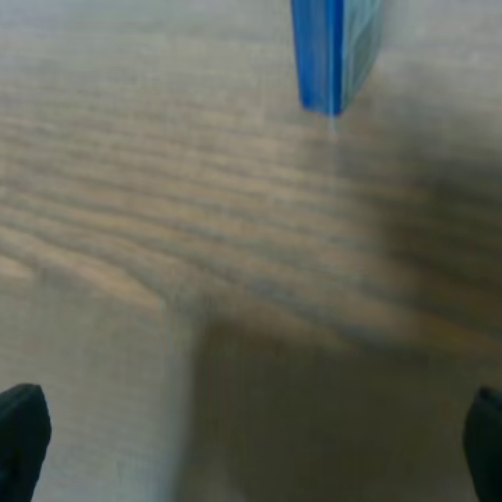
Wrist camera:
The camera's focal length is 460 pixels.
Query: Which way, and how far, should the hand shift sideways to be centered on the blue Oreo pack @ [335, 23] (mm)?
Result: right by 29mm
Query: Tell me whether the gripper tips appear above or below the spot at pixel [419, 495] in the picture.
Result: above
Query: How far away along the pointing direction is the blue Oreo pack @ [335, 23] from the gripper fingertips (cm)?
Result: 10.2cm
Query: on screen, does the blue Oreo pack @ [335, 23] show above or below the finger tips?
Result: above
